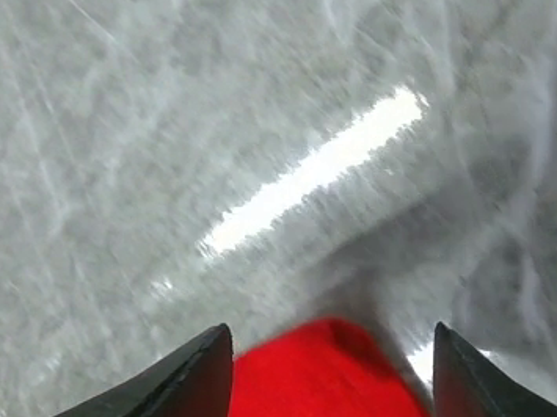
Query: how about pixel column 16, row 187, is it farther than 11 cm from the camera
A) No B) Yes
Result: B) Yes
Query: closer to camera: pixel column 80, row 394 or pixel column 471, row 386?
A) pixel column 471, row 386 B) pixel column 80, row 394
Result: A) pixel column 471, row 386
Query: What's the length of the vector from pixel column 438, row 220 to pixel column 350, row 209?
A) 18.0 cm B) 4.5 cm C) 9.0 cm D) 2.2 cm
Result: D) 2.2 cm
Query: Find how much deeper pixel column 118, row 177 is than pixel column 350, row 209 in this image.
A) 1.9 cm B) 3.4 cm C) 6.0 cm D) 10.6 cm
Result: B) 3.4 cm
